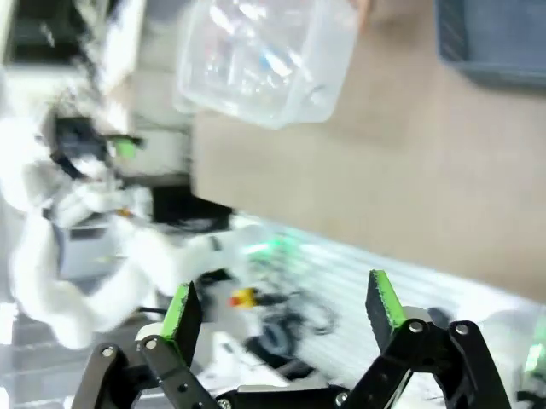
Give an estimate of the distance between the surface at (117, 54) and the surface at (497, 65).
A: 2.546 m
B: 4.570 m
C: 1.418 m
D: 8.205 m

A

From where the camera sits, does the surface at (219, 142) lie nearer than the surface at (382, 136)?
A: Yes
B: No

B

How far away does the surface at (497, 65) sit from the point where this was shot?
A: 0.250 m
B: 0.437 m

A

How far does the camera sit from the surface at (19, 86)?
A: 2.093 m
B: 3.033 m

B

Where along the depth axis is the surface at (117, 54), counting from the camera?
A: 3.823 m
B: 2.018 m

B

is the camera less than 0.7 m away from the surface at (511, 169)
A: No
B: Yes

B

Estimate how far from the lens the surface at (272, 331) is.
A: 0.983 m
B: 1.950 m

A

